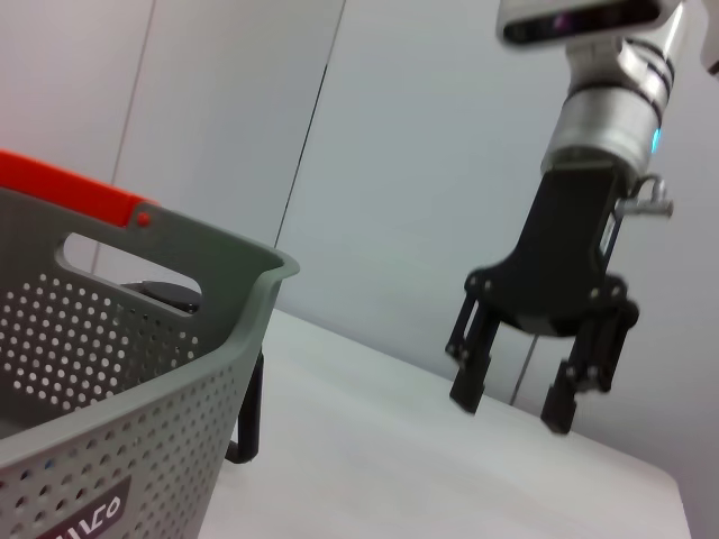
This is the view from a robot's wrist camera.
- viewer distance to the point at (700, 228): 0.806 metres.
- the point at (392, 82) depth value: 0.898 metres.
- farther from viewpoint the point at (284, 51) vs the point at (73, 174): The point at (284, 51).
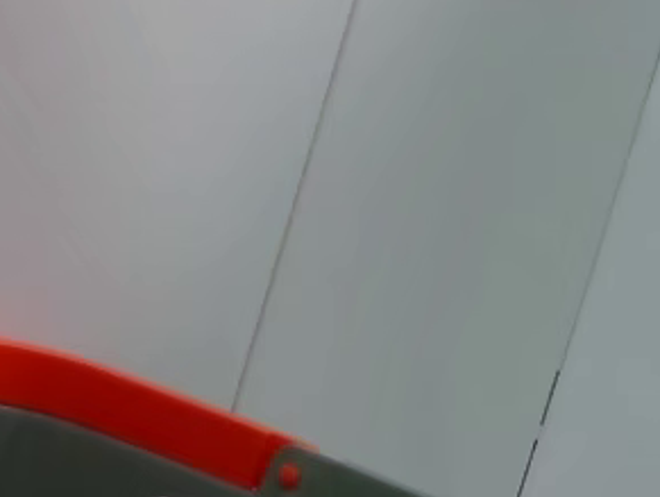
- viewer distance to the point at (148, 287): 0.622 metres.
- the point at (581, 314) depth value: 0.978 metres.
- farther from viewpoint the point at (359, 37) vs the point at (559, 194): The point at (559, 194).
